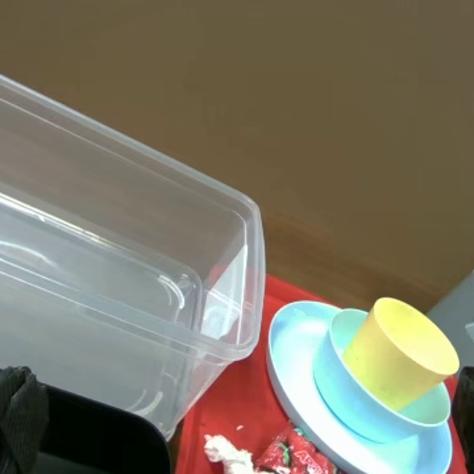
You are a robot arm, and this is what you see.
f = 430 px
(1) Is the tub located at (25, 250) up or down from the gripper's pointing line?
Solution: down
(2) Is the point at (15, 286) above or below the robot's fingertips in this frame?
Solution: above
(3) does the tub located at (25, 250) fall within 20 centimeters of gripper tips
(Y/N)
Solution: N
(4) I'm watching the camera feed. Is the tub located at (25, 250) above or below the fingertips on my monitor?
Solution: above
